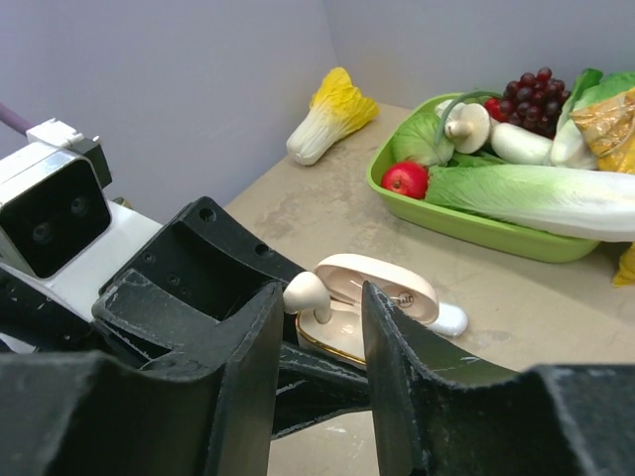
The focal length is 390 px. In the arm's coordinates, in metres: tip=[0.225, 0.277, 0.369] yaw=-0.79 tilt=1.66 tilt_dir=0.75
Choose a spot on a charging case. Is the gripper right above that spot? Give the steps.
Charging case: at (342, 273)
Spot straight below the gripper: (328, 304)
Error right in the picture ≈ 0.008 m
Error up in the picture ≈ 0.011 m
Picture right, in the arm's axes = (cos(yaw), sin(yaw)) = (cos(-0.79), sin(-0.79)) = (0.704, -0.710)
Picture up, in the arm's axes = (-sin(yaw), cos(yaw)) = (0.710, 0.704)
Move = error right * picture right + error up * picture up = 0.008 * (0.704, -0.710) + 0.011 * (0.710, 0.704) = (0.013, 0.002) m
New position = tip + move = (0.225, 0.277) + (0.013, 0.002) = (0.238, 0.279) m
Distance to move = sqrt(0.013^2 + 0.002^2) = 0.013 m
Lined up (within 0.02 m)? 0.013 < 0.02, so yes
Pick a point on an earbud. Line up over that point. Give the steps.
Earbud: at (305, 293)
Spot straight below the gripper: (328, 304)
Error right in the picture ≈ -0.007 m
Error up in the picture ≈ 0.003 m
Picture right, in the arm's axes = (cos(yaw), sin(yaw)) = (cos(-0.79), sin(-0.79)) = (0.704, -0.710)
Picture up, in the arm's axes = (-sin(yaw), cos(yaw)) = (0.710, 0.704)
Move = error right * picture right + error up * picture up = -0.007 * (0.704, -0.710) + 0.003 * (0.710, 0.704) = (-0.003, 0.007) m
New position = tip + move = (0.225, 0.277) + (-0.003, 0.007) = (0.222, 0.284) m
Distance to move = sqrt((-0.003)^2 + 0.007^2) = 0.008 m
Lined up before the move (within 0.02 m)? 0.008 < 0.02, so yes
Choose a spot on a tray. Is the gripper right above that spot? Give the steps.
Tray: at (517, 240)
Spot straight below the gripper: (328, 304)
Error right in the picture ≈ 0.171 m
Error up in the picture ≈ 0.260 m
Picture right, in the arm's axes = (cos(yaw), sin(yaw)) = (cos(-0.79), sin(-0.79)) = (0.704, -0.710)
Picture up, in the arm's axes = (-sin(yaw), cos(yaw)) = (0.710, 0.704)
Move = error right * picture right + error up * picture up = 0.171 * (0.704, -0.710) + 0.260 * (0.710, 0.704) = (0.305, 0.062) m
New position = tip + move = (0.225, 0.277) + (0.305, 0.062) = (0.530, 0.339) m
Distance to move = sqrt(0.305^2 + 0.062^2) = 0.311 m
Lined up (within 0.02 m)? 0.311 >= 0.02, so no
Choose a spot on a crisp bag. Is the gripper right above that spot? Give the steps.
Crisp bag: at (605, 123)
Spot straight below the gripper: (328, 304)
Error right in the picture ≈ 0.277 m
Error up in the picture ≈ 0.307 m
Picture right, in the arm's axes = (cos(yaw), sin(yaw)) = (cos(-0.79), sin(-0.79)) = (0.704, -0.710)
Picture up, in the arm's axes = (-sin(yaw), cos(yaw)) = (0.710, 0.704)
Move = error right * picture right + error up * picture up = 0.277 * (0.704, -0.710) + 0.307 * (0.710, 0.704) = (0.413, 0.019) m
New position = tip + move = (0.225, 0.277) + (0.413, 0.019) = (0.638, 0.296) m
Distance to move = sqrt(0.413^2 + 0.019^2) = 0.413 m
Lined up (within 0.02 m)? 0.413 >= 0.02, so no
